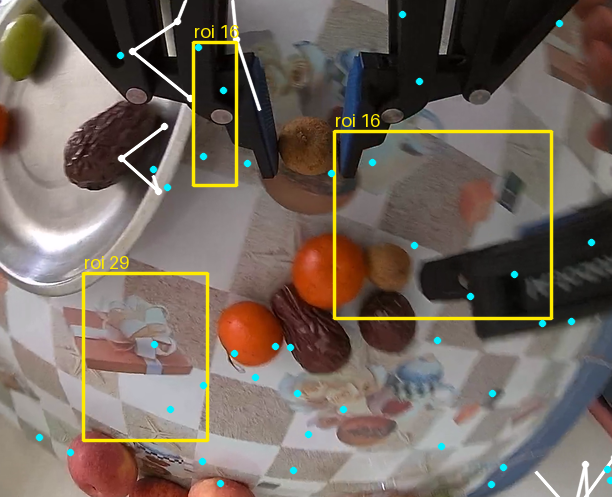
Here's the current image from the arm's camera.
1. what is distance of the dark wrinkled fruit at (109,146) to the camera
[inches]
4.0 inches
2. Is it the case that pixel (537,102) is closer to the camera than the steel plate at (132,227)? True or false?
False
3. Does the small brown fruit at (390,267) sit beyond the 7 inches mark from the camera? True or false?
False
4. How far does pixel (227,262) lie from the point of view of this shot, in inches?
5.8 inches
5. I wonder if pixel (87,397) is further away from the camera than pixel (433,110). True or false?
True
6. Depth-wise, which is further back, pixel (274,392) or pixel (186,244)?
Pixel (274,392)
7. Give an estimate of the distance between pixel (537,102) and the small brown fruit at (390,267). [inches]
6.4 inches
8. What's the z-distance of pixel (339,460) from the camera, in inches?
7.8 inches
